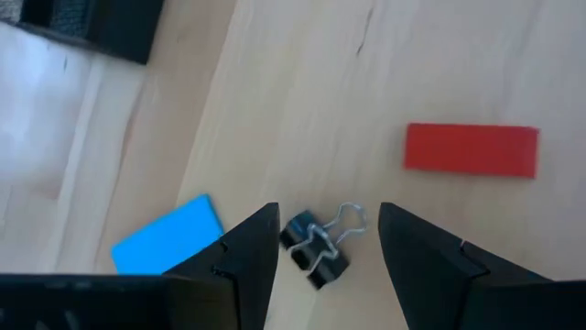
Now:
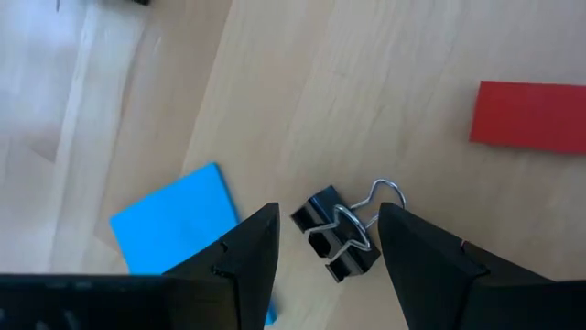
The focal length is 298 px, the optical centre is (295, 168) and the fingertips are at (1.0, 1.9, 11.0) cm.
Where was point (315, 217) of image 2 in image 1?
[295, 236]
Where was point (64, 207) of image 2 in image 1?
[65, 241]
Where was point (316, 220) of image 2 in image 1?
[295, 238]
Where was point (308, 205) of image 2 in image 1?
[289, 227]
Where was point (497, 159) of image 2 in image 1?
[426, 182]
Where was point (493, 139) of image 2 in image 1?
[425, 164]
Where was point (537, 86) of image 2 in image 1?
[453, 126]
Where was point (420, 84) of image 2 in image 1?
[365, 126]
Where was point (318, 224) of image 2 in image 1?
[297, 241]
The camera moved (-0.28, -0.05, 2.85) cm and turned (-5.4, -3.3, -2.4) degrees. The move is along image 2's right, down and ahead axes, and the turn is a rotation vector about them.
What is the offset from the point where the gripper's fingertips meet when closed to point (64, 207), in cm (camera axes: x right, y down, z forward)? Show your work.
In image 1: (65, 241)
Lens distortion: small
Corrected for the turn = (65, 241) rotated by (5.4, 3.3, 2.4) degrees = (93, 201)
Disparity in x = 93 - 64 = 29 px
Pixels from centre = 93 - 295 = -202 px
Depth = (focal length × move right - pixels from centre × move ahead) / disparity = (298 × (-0.28) - (-202) × 2.85) / 29 = (-83.44 - (-575.7)) / 29 = 492.26 / 29 = 17.0 cm
Right of the camera ≈ -13.4 cm
Down from the camera ≈ 2.3 cm
From the fingertips = (right, down, depth) - fingertips = (-13.4, 2.3, 17.0) - (1.0, 1.9, 11.0) = (-14.4, 0.4, 6.0) cm
Between the fingers? no
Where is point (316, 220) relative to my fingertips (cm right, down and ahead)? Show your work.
In image 1: (295, 238)
Lens distortion: small
Corrected for the turn = (295, 238) rotated by (5.4, 3.3, 2.4) degrees = (310, 209)
Disparity in y = 209 - 220 = -11 px
Pixels from centre = 209 - 168 = 41 px
Depth = (focal length × move down - pixels from centre × move ahead) / disparity = (298 × (-0.05) - 41 × 2.85) / (-11) = (-14.9 - 116.85) / (-11) = -131.75 / (-11) = 12.0 cm
Right of the camera = (x - centre x) × depth / focal length = (316 - 295) × 12.0 / 298 = 0.8 cm
Down from the camera = (y - centre y) × depth / focal length = (220 - 168) × 12.0 / 298 = 2.1 cm
From the fingertips = (right, down, depth) - fingertips = (0.8, 2.1, 12.0) - (1.0, 1.9, 11.0) = (-0.2, 0.2, 1.0) cm
Between the fingers? maybe
